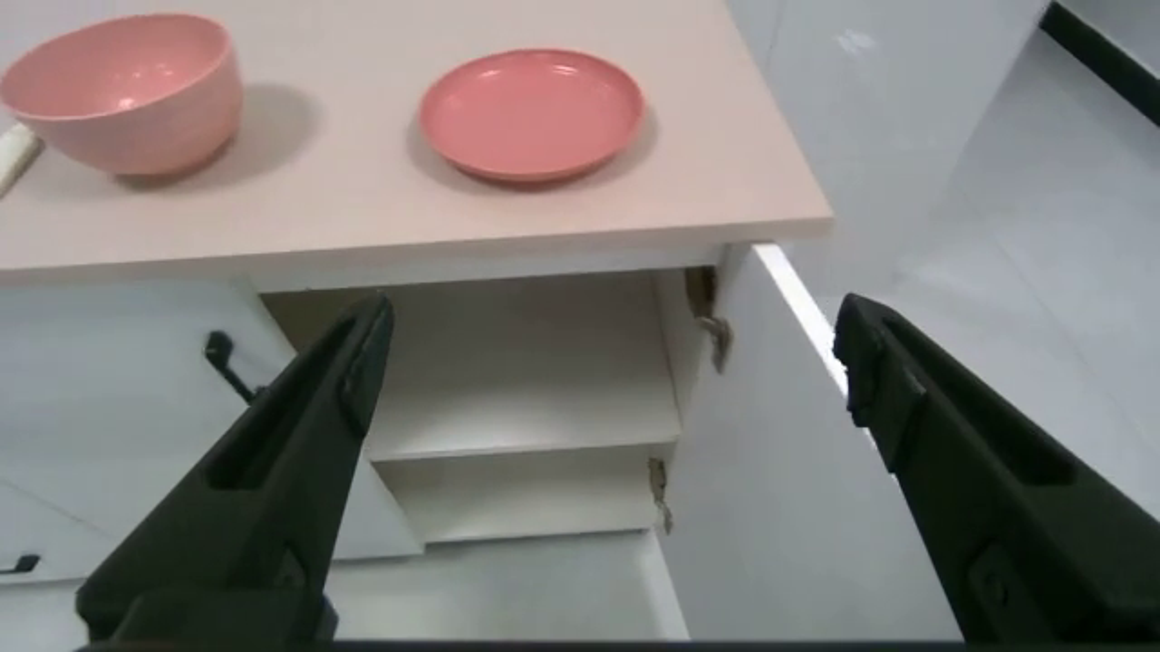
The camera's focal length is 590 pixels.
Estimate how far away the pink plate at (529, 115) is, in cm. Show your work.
True size ≈ 16.7 cm
Endpoints: (421, 115), (642, 115)
Size in the image = 642 − 421 = 221 px
Distance = focal length × true size / size in the image = 590 × 16.7 / 221 = 44.6 cm
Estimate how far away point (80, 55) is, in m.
0.433
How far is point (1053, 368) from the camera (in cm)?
122.8
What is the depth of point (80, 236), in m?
0.389
